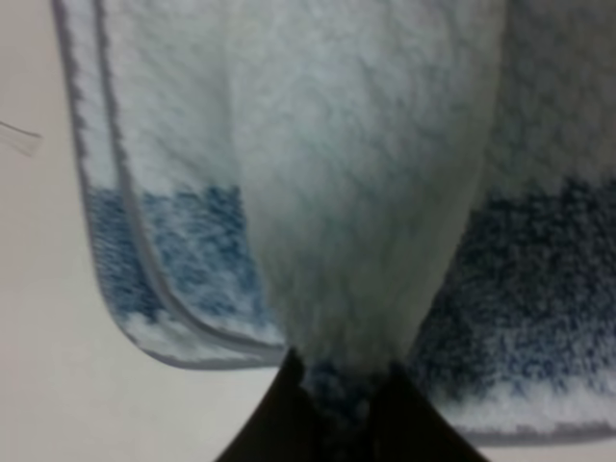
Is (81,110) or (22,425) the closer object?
(81,110)

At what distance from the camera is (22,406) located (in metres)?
0.219

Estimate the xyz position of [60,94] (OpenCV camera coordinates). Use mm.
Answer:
(-81, -44, 193)

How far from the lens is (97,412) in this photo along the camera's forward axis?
0.215 metres

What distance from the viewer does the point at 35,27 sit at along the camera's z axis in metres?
0.190

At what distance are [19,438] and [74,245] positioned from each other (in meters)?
0.080

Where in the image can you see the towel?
(355, 174)

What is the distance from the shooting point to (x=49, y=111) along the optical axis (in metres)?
0.195

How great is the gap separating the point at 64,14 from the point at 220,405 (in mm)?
140

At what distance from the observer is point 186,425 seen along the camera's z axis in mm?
212

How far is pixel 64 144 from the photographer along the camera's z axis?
0.197 metres

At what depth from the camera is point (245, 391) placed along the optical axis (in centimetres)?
20.6

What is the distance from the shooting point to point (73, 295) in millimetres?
208

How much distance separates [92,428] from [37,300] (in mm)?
51

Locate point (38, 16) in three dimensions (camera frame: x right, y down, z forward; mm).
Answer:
(-86, -68, 189)

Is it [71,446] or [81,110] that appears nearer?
[81,110]
